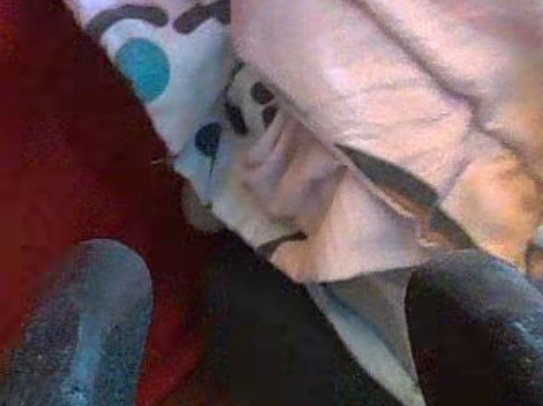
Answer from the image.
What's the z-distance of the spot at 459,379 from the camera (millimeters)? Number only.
87

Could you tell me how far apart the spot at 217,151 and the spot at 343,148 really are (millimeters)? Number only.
85

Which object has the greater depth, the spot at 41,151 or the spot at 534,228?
spot at 41,151

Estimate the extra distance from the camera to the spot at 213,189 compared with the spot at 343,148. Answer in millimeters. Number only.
82

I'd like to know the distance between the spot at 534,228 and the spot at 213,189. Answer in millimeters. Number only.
153

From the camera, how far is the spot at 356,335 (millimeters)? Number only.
357

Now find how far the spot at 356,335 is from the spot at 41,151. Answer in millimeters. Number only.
200

